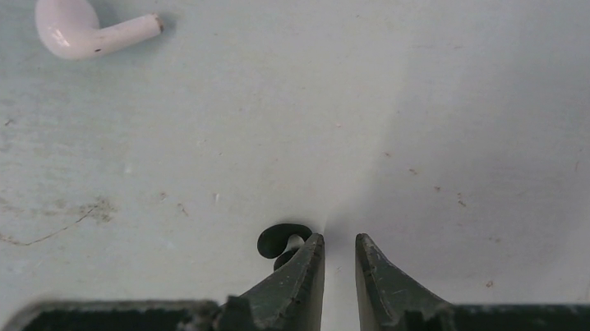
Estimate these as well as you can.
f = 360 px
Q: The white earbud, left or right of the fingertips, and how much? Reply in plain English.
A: Measured sideways from the fingers, the position of the white earbud is 7.4 cm to the left.
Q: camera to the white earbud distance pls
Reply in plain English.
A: The white earbud lies at roughly 9.9 cm from the camera.
